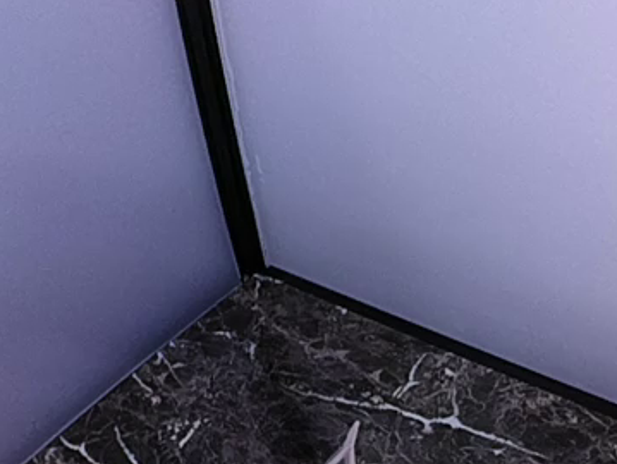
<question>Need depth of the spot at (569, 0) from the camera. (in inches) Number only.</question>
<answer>15.9</answer>
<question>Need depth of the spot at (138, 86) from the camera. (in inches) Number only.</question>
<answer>25.8</answer>
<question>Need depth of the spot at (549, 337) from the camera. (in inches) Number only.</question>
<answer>22.5</answer>
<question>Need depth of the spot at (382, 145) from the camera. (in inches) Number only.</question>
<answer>23.8</answer>
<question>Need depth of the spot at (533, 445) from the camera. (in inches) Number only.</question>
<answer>20.1</answer>
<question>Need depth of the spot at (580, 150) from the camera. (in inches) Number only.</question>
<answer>18.0</answer>
